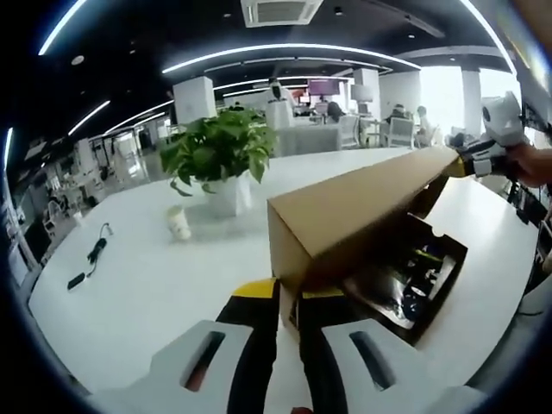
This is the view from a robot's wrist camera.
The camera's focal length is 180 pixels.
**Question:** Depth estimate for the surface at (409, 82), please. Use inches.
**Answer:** 153.8 in

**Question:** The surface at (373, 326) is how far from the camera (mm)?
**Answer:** 51 mm

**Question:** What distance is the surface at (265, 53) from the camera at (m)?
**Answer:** 3.864 m

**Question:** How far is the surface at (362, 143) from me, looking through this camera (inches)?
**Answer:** 147.3 in

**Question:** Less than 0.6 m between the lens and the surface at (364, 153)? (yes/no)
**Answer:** no

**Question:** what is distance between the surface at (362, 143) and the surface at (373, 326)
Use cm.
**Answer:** 429.5 cm

